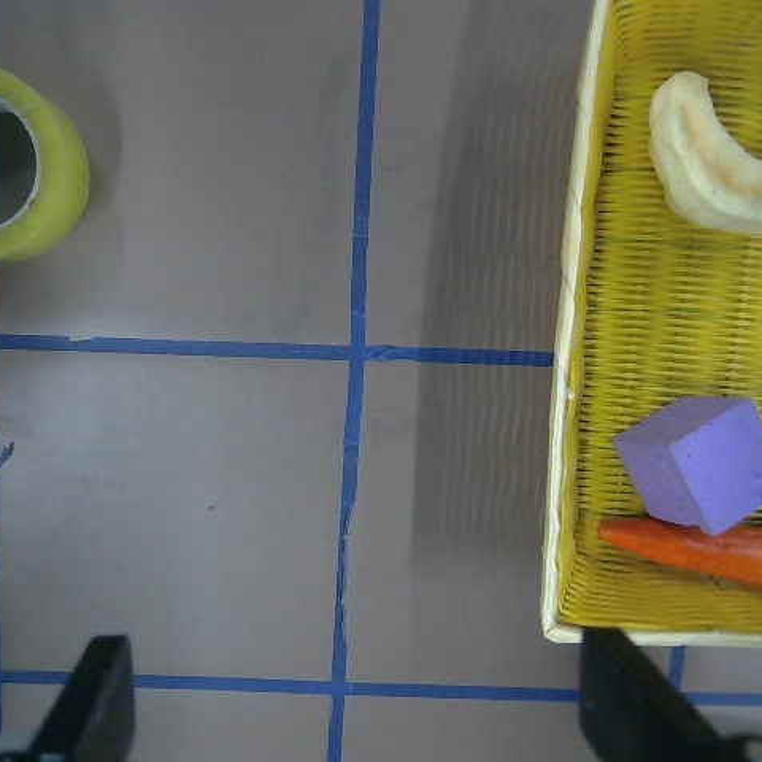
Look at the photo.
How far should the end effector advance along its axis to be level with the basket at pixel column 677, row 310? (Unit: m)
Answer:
0.325 meters
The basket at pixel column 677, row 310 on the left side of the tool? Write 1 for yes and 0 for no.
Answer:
0
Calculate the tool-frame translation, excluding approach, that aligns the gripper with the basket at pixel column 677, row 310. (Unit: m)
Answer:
right 0.230 meters, up 0.072 meters
